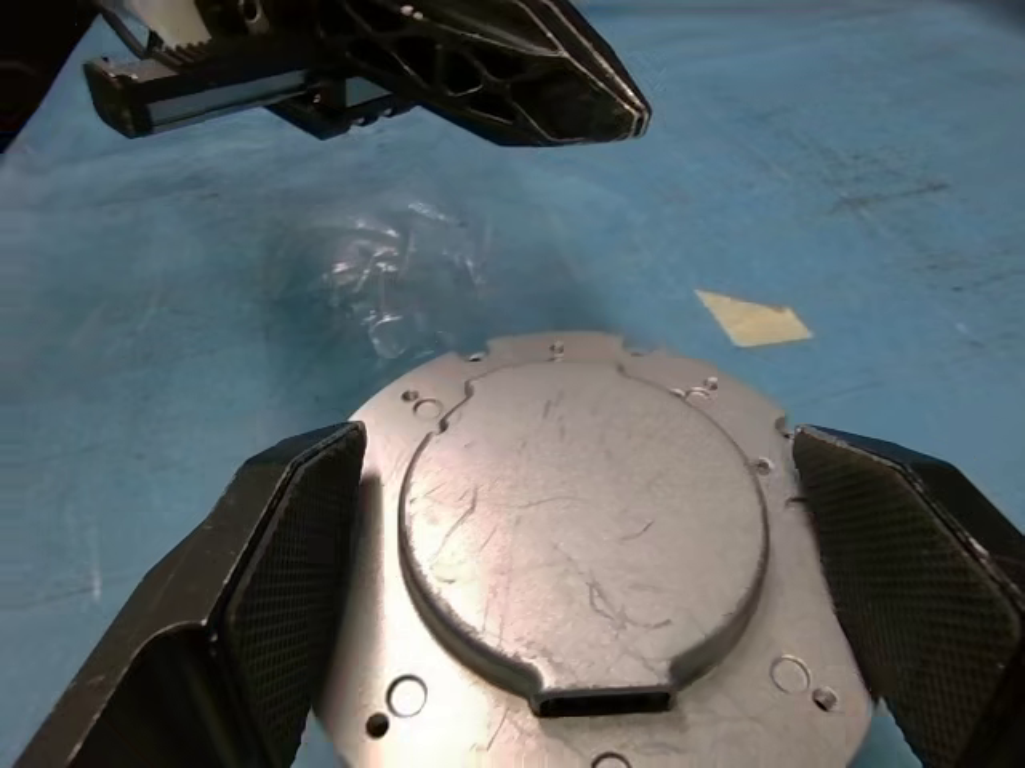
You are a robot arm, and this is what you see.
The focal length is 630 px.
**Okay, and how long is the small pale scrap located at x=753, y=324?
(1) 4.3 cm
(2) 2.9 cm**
2

